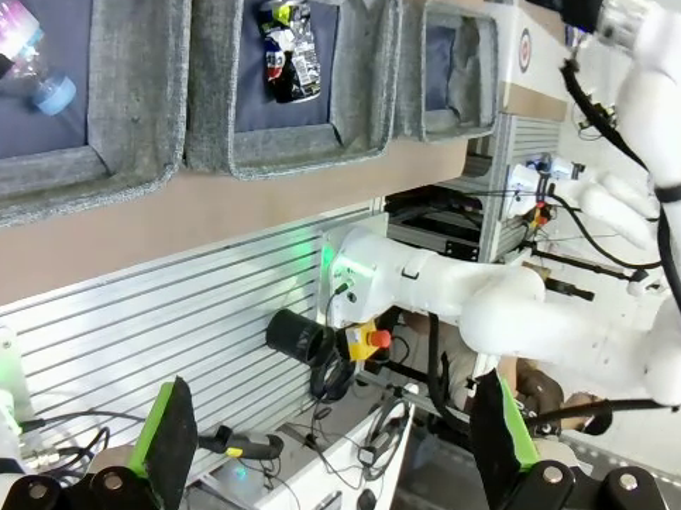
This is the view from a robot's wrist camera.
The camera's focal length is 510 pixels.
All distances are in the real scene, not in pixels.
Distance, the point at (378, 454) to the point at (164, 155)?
105.7 cm.

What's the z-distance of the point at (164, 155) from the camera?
38.1 cm.

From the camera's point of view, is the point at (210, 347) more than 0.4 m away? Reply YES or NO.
YES.

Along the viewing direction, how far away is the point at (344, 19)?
60.9 cm.

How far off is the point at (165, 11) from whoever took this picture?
34.5 cm.

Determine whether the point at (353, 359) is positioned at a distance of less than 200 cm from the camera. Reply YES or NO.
YES.

